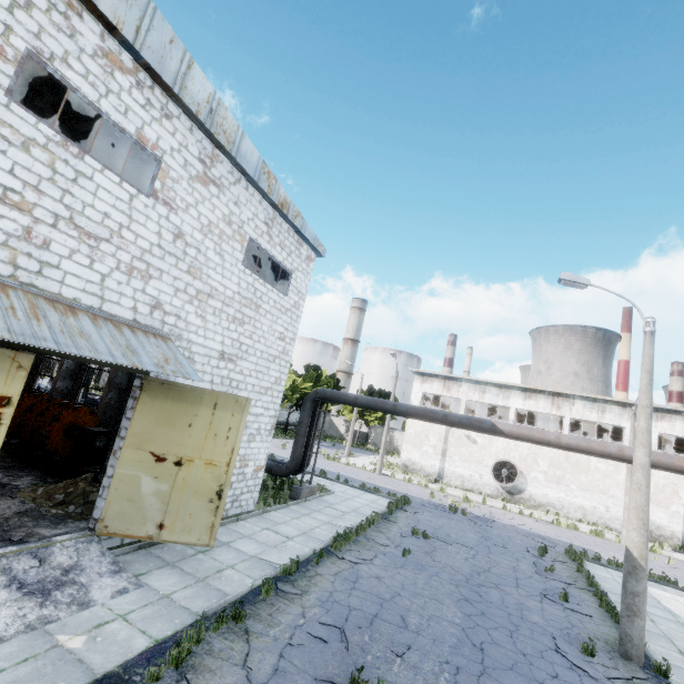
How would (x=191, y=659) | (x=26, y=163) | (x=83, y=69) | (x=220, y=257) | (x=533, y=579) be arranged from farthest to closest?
(x=533, y=579) > (x=220, y=257) > (x=83, y=69) > (x=26, y=163) > (x=191, y=659)

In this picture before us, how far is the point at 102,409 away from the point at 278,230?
1259cm

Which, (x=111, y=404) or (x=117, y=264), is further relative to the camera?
(x=111, y=404)

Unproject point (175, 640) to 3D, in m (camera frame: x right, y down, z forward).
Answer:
(-2.89, 5.19, 6.08)

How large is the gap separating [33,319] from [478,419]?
556 inches

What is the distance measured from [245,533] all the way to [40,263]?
9353 millimetres

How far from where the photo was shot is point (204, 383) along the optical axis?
10887mm

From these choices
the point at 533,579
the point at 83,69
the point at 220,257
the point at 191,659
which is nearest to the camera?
the point at 191,659

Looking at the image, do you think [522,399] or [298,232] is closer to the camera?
[298,232]

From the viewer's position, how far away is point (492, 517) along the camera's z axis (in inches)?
883

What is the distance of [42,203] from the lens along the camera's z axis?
6726mm

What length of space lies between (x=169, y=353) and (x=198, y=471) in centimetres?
311

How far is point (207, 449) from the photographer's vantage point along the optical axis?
30.1 feet

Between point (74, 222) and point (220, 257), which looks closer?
point (74, 222)

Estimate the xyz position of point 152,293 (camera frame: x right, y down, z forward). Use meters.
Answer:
(-4.81, -1.22, 8.98)

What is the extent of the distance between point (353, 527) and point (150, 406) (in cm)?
932

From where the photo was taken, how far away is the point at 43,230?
678cm

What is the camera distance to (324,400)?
57.3ft

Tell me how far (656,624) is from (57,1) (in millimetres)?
22239

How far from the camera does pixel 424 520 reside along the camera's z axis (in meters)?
18.1

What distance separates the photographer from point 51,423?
1258 centimetres

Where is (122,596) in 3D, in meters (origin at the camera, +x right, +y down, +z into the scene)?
(-4.34, 5.04, 6.91)

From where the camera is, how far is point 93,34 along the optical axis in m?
7.21
